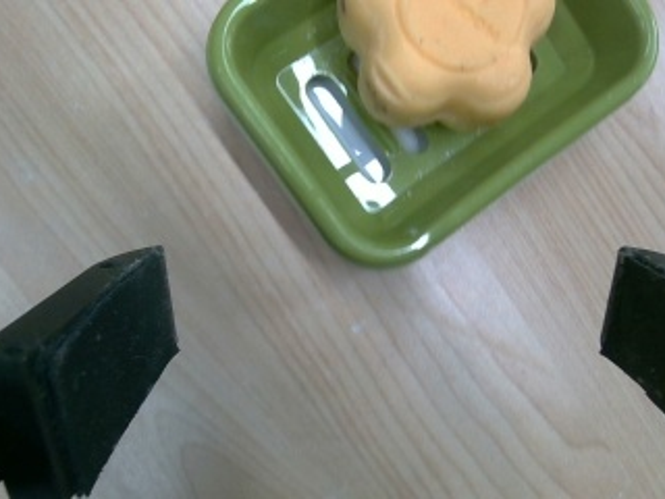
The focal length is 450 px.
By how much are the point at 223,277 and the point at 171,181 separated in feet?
0.125

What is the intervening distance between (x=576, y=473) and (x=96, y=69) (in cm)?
23.6

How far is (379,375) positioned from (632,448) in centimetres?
11.2

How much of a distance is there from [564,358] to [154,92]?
0.184m

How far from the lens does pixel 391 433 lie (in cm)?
17.2

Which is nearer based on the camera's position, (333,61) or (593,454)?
(333,61)

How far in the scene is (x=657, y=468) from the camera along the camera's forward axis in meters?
0.178

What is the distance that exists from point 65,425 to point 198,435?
0.377ft

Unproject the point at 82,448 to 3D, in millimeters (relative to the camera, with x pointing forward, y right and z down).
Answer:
(64, -34, 27)

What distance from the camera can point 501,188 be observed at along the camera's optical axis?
12.7 cm

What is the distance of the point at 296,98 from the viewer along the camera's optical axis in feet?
0.513

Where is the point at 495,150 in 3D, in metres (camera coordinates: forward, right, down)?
(0.151, 0.056, -0.034)

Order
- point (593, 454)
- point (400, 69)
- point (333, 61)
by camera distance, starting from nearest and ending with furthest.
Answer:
point (400, 69), point (333, 61), point (593, 454)

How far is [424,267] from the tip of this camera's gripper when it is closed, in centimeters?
6.3

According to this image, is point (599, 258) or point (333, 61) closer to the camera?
point (333, 61)

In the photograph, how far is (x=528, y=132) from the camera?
0.144 meters

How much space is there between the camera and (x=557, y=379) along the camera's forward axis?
0.577 ft

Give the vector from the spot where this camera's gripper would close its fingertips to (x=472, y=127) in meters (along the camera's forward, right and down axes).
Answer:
(0.029, 0.028, -0.045)

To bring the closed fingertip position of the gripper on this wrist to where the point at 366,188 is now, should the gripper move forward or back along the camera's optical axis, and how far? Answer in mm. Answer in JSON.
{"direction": "forward", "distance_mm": 50}

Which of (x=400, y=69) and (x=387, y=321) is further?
(x=387, y=321)

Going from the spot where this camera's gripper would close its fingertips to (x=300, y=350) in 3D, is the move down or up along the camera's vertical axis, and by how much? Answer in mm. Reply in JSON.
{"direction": "down", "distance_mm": 31}

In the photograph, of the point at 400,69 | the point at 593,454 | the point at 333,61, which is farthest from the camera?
the point at 593,454

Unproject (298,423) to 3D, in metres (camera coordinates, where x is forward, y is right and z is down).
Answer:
(0.169, -0.012, 0.064)

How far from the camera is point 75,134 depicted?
159 mm

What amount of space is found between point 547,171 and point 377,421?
11.9 cm

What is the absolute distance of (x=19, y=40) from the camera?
6.16 inches

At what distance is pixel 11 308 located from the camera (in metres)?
0.160
